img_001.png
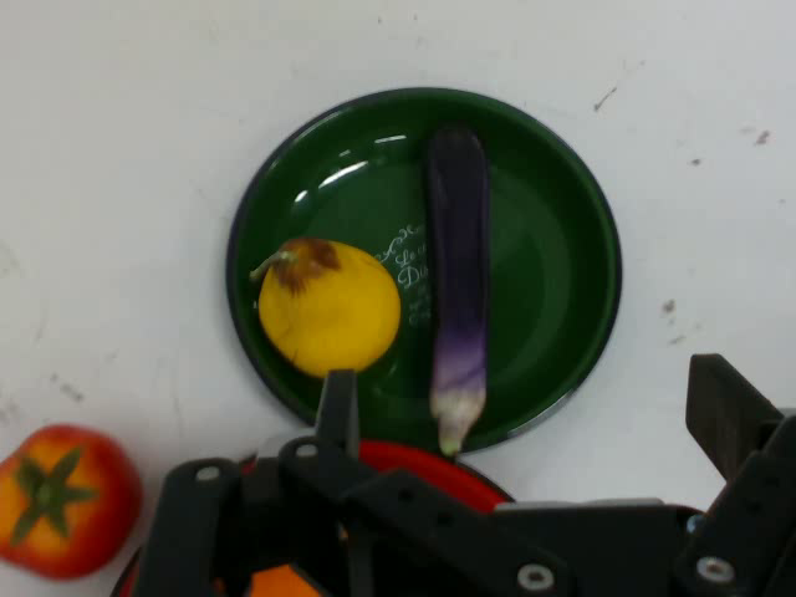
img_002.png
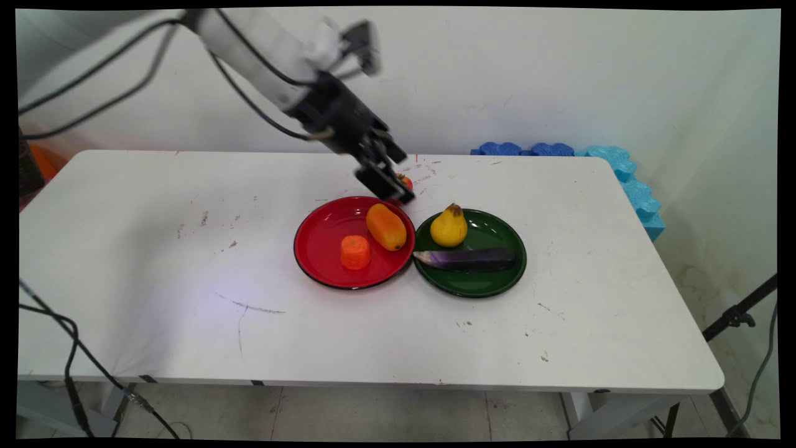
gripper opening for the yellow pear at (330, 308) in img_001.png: 7.1 cm.
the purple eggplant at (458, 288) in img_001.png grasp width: 3.1 cm.
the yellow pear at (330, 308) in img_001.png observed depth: 36.9 cm.
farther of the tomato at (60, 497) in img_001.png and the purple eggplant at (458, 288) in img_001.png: The purple eggplant.
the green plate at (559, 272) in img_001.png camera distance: 44.2 cm.
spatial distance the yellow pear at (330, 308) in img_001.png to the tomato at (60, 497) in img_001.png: 15.2 cm.
